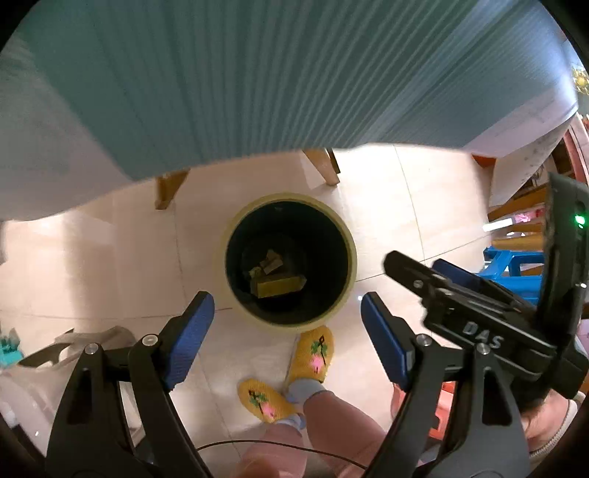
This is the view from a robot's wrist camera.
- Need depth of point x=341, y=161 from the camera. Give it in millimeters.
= 656
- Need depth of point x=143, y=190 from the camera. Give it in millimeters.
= 583
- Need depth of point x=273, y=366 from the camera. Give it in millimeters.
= 590
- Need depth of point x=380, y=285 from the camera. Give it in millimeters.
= 628
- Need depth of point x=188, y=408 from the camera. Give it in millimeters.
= 520
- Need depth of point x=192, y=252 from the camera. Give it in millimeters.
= 590
